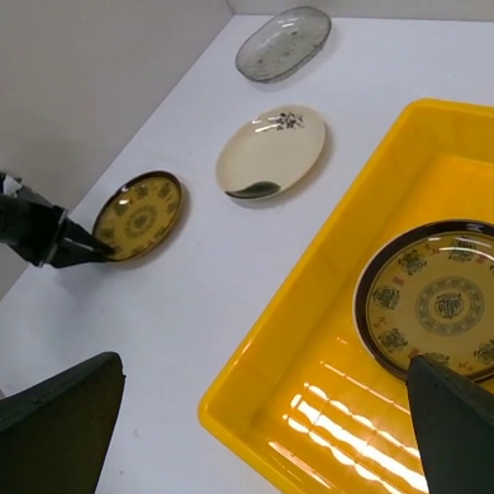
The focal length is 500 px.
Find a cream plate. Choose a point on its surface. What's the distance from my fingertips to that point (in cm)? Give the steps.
Where the fingertips would meet: at (262, 364), depth ~ 14.9 cm
Cream plate: at (275, 148), depth ~ 63.0 cm
Forward = object depth - fingertip depth = 63.0 - 14.9 = 48.1 cm
Right of the fingertips ~ -0.3 cm
Down from the fingertips ~ -21.1 cm
Distance = sqrt(forward**2 + right**2 + down**2) = sqrt(48.1**2 + (-0.3)**2 + (-21.1)**2) = 52.5 cm
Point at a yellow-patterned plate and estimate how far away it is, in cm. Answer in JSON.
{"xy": [452, 291], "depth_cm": 41.9}
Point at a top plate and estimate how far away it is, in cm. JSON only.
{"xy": [286, 43], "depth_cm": 73.6}
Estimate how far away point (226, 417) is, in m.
0.432
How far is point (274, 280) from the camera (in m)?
0.534
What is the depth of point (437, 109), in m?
0.467
